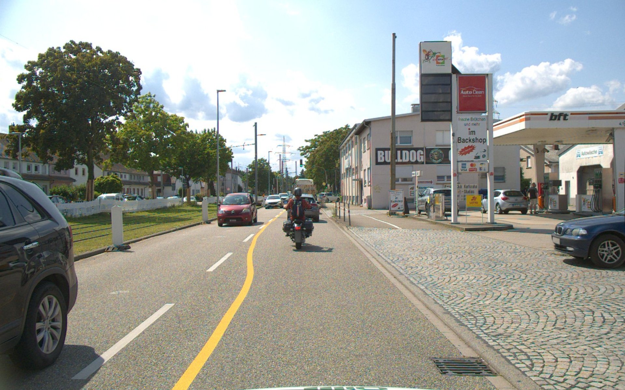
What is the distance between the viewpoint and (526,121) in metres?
25.1

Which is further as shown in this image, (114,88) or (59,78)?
(114,88)

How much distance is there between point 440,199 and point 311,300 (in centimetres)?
2166

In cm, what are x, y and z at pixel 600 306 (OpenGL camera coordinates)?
(355, -138, -659)

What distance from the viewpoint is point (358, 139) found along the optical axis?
184 feet

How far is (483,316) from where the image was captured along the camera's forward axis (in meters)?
6.45

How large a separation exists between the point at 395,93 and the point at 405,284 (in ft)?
83.7

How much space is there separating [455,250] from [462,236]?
4.07 meters

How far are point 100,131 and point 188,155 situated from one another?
29888 mm

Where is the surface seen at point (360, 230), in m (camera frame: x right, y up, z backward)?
(1.66, -1.46, -20.52)

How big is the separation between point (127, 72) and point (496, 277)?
33.6 meters

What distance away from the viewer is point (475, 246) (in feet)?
45.8

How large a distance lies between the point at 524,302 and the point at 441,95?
1608 centimetres

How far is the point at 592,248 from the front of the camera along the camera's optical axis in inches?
390

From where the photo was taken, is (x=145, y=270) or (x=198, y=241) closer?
(x=145, y=270)

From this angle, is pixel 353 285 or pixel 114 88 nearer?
pixel 353 285

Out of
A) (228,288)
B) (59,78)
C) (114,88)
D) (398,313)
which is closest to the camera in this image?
(398,313)

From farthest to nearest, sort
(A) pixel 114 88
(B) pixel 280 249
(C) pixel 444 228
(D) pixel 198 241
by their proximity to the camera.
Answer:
(A) pixel 114 88 → (C) pixel 444 228 → (D) pixel 198 241 → (B) pixel 280 249

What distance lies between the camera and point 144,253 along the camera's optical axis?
1409 cm

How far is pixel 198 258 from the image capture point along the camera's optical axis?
1242 centimetres

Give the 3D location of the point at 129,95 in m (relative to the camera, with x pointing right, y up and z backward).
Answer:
(-13.76, 6.75, -38.48)

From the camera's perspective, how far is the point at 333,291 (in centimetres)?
838

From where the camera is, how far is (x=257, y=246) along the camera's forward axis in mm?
15069
